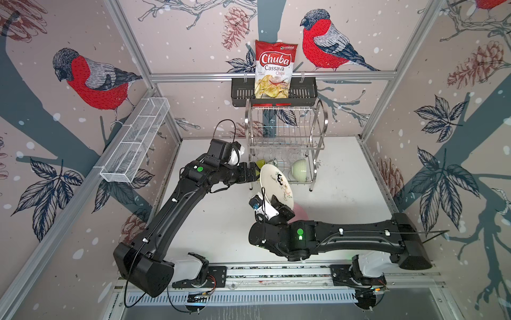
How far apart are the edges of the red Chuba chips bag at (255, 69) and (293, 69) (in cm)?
17.1
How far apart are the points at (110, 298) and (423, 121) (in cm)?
139.4
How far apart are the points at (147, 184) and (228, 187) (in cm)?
57.1
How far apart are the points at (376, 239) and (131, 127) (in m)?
0.91
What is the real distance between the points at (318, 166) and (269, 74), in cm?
55.9
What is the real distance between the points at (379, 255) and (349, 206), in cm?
42.9
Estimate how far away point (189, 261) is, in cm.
58.8
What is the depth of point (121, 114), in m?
0.79
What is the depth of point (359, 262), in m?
0.65
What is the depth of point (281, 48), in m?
0.83
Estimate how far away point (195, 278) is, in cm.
63.0
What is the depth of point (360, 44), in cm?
86.6
